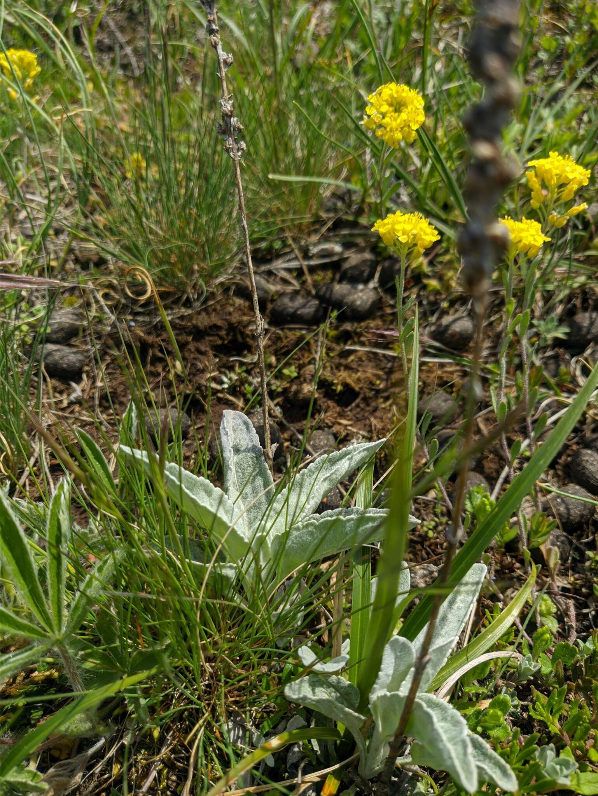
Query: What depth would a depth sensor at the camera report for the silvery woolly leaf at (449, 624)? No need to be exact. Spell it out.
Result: Eight inches.
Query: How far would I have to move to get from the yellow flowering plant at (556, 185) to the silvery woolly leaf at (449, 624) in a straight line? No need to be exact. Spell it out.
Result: Five inches.
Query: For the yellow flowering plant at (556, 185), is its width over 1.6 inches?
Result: No.
